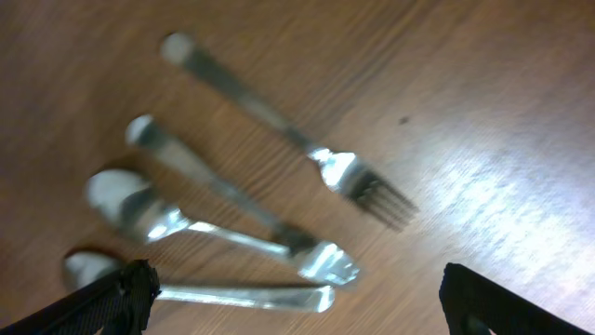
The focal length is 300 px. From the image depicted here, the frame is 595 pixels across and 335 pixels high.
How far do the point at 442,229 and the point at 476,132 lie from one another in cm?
7.3

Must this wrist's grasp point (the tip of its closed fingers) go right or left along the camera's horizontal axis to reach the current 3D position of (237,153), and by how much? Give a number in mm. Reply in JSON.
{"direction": "left", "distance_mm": 38}

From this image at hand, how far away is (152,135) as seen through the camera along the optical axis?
0.195 meters

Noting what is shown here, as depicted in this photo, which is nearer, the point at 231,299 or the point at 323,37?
the point at 323,37

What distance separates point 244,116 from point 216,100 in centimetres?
2.1

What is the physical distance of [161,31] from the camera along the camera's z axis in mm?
186

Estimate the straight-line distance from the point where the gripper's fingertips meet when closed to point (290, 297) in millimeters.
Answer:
139

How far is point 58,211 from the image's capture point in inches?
7.81

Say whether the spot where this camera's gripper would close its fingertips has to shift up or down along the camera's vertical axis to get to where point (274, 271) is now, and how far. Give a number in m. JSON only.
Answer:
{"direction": "down", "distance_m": 0.040}

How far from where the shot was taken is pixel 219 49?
7.50 inches

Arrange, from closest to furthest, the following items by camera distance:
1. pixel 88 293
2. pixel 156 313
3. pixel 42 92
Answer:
pixel 88 293, pixel 42 92, pixel 156 313

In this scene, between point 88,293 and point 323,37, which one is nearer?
point 88,293

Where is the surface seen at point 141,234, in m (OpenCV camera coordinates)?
(-0.104, 0.046, 0.204)

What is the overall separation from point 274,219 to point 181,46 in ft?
0.419

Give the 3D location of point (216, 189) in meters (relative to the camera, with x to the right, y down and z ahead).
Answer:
(-0.053, 0.016, 0.204)

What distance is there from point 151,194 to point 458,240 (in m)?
0.222

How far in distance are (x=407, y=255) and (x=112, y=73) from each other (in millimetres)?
236

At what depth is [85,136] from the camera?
19.2 centimetres

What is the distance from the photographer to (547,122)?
8.43 inches

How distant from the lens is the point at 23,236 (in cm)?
19.9

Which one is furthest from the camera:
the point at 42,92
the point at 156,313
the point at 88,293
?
the point at 156,313

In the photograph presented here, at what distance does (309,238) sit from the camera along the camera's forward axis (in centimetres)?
21.4

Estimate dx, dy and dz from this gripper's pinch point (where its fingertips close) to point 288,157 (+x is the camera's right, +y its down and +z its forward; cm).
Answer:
(-0.4, -4.1, 11.0)

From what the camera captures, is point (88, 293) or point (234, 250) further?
point (234, 250)

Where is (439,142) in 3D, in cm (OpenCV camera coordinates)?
(10.1, -1.6, 21.1)

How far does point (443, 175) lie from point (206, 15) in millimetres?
192

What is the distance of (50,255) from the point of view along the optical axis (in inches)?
7.97
